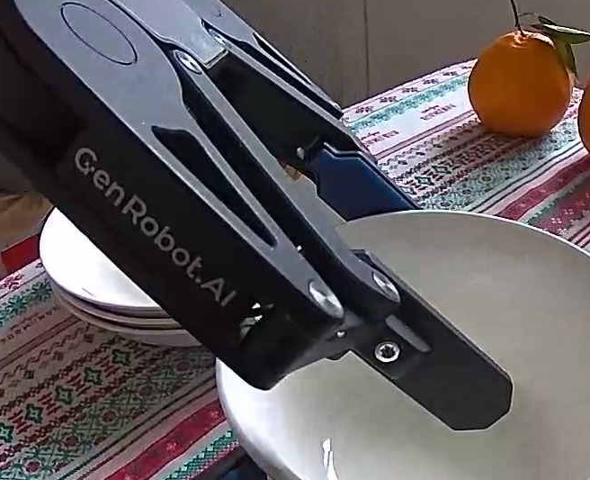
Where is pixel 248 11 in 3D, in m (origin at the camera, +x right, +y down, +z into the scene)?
(-0.140, -0.599, 1.702)

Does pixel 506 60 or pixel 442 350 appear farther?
pixel 506 60

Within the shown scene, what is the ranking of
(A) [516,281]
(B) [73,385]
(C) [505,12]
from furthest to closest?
(C) [505,12] > (B) [73,385] > (A) [516,281]

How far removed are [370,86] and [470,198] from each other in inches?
44.62

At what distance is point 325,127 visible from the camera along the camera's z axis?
202mm

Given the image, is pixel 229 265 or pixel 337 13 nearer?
pixel 229 265

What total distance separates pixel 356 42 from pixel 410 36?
158mm

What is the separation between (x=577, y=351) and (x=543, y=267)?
0.025 m

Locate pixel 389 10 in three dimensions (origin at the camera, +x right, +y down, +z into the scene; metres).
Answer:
(0.186, -0.493, 1.371)

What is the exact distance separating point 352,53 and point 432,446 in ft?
4.671

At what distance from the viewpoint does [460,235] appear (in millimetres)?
181

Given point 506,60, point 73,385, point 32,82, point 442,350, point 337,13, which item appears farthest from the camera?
point 337,13

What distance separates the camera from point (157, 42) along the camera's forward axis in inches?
5.47

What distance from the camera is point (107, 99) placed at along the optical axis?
0.102 m

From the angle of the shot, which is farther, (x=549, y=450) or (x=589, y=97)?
(x=589, y=97)

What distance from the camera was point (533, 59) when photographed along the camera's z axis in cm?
45.7

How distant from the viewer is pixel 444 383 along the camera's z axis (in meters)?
0.134

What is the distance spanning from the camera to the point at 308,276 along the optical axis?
0.110 meters

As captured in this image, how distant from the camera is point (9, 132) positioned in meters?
0.104

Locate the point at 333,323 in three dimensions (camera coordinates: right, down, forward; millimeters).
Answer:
(6, 13, 107)

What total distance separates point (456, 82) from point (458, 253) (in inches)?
17.61

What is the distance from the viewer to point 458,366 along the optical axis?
13.3 centimetres

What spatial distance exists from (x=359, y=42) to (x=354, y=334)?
1.436 metres
